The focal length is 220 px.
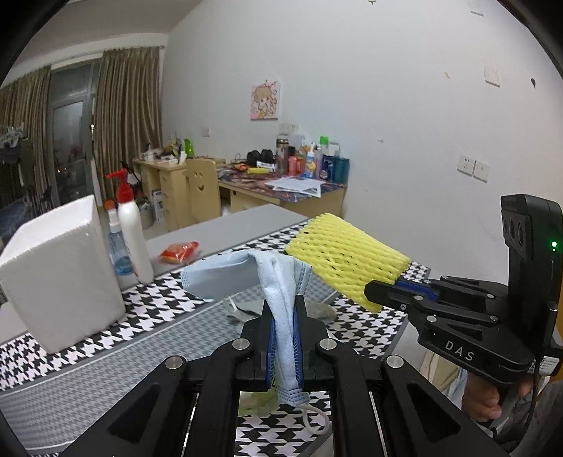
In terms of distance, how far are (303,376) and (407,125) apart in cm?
120.8

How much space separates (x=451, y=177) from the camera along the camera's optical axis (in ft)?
2.677

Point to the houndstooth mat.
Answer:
(104, 356)

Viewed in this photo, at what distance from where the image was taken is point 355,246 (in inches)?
7.53

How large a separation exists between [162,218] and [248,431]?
8.729 feet

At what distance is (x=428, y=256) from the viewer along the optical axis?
98.8 cm

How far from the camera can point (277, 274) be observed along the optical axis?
0.108 m

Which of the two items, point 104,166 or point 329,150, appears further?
point 104,166

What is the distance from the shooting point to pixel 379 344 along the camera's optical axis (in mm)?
246

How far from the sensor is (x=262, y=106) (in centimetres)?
148.8

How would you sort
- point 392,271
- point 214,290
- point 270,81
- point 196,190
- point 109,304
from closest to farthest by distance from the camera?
point 214,290 → point 392,271 → point 109,304 → point 196,190 → point 270,81

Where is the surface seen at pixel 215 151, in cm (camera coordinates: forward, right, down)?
(205.7, -66.6, -79.5)

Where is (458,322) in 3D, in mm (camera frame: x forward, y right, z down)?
(90, 108, 54)

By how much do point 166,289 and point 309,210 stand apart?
2.478 ft

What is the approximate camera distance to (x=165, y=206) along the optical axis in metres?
1.947

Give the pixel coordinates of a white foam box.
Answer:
[58,271]

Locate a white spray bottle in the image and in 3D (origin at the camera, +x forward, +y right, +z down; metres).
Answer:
[131, 225], at (0.283, -0.235, -0.009)

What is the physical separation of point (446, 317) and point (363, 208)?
117.1cm

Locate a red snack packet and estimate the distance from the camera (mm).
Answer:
[179, 251], 394 mm

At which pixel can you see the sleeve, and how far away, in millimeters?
(347, 259), 188 millimeters

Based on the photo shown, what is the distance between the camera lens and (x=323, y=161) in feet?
4.004

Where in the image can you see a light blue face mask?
(246, 271)

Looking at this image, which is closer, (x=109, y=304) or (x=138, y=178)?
(x=109, y=304)
